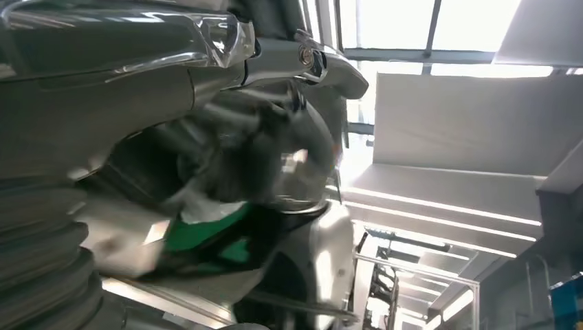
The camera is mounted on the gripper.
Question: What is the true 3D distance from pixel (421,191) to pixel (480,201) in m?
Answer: 0.80

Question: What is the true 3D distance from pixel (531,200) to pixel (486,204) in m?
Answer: 0.54

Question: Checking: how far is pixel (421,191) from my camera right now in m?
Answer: 4.53

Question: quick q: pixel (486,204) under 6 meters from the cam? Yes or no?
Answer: yes

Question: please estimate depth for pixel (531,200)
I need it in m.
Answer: 4.07

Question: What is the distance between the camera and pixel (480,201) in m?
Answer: 4.26

